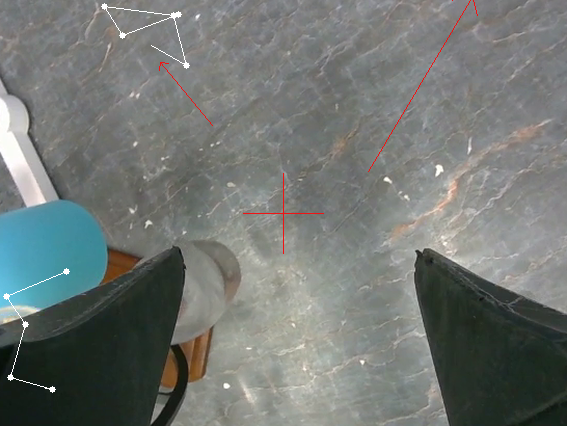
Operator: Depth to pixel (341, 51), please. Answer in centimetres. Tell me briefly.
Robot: 38.3 centimeters or so.
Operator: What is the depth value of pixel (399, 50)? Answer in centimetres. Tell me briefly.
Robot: Somewhere near 36.8 centimeters.
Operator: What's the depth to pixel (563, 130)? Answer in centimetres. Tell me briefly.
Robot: 33.5 centimeters from the camera.
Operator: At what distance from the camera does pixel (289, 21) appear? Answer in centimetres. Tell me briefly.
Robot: Around 39.4 centimeters.
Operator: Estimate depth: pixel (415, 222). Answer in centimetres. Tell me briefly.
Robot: About 37.8 centimeters.
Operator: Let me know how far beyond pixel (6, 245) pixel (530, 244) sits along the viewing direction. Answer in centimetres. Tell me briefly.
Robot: About 7.0 centimeters.
